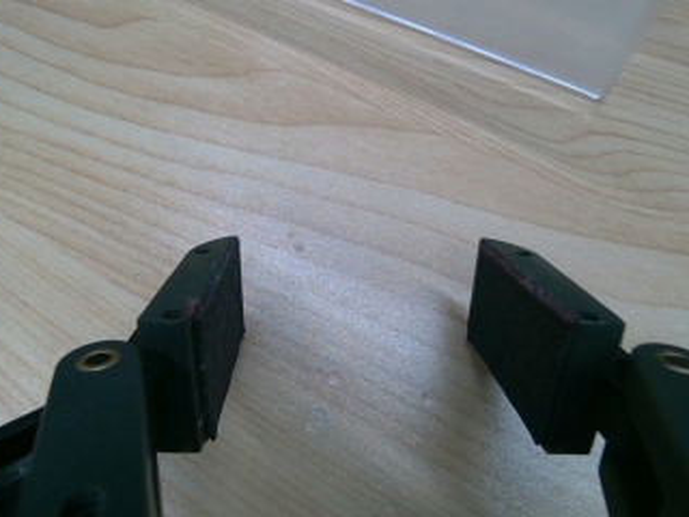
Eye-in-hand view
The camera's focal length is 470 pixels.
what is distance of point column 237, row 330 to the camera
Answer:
103 mm, roughly.
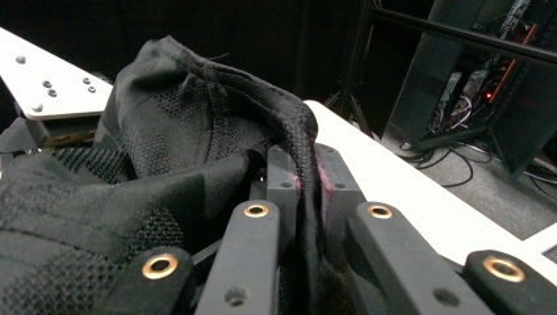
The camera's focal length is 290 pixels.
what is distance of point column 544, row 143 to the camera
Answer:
1374 mm, roughly.
